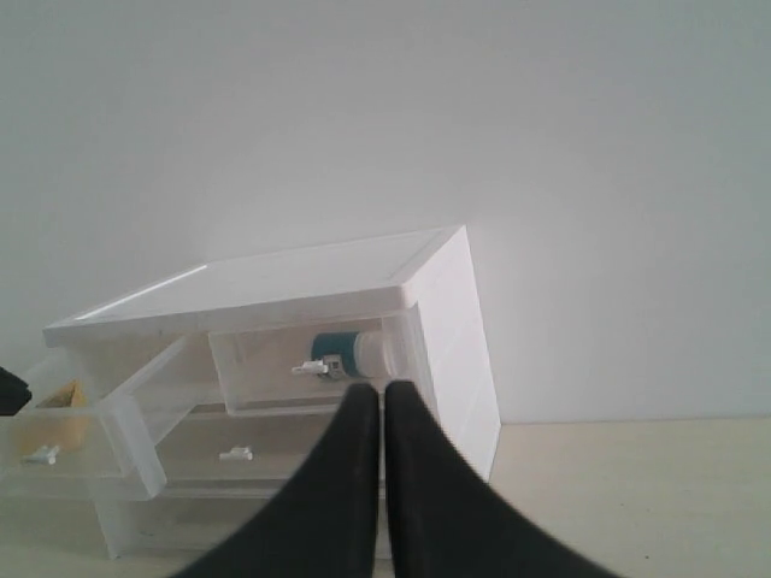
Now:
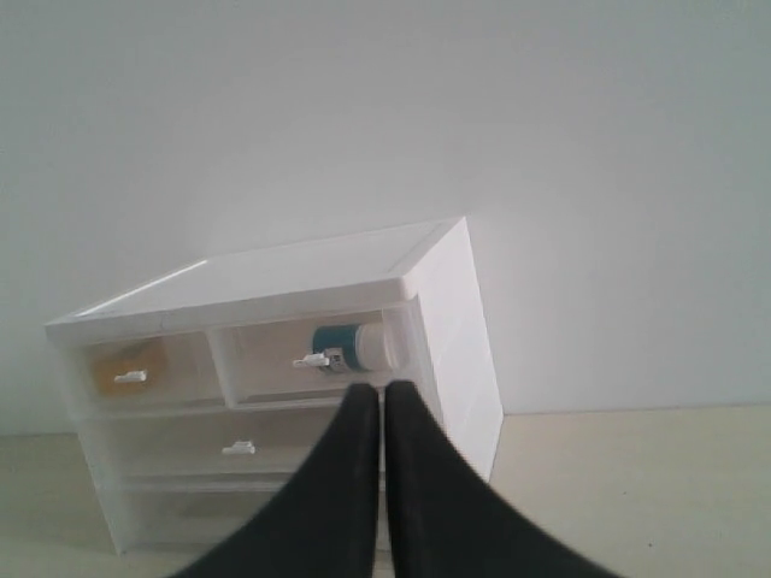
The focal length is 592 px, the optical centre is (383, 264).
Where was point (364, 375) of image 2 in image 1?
[363, 380]
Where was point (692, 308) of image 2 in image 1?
[689, 319]
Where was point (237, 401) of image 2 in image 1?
[236, 407]
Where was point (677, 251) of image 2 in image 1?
[675, 262]
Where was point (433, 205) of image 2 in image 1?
[432, 213]
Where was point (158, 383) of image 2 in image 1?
[157, 389]
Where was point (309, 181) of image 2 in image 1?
[309, 188]
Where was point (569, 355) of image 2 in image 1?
[567, 365]
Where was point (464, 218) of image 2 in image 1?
[464, 227]
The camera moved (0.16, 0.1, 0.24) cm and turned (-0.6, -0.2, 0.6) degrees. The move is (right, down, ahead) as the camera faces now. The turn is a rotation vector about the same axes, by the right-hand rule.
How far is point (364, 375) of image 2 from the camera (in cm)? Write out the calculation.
Same point in image 1: (363, 380)
Lens distortion: small
Without the rotation = (363, 380) rotated by (0.6, 0.2, -0.6) degrees = (366, 374)
Parallax in x = 366 - 364 = 2 px, too small to triangulate
Estimated depth ≈ 46.8 cm
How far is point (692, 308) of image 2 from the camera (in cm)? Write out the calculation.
Same point in image 1: (689, 319)
Lens distortion: small
Without the rotation = (689, 319) rotated by (0.6, 0.2, -0.6) degrees = (692, 310)
Parallax in y = 310 - 308 = 2 px, too small to triangulate
Estimated depth ≈ 60.3 cm
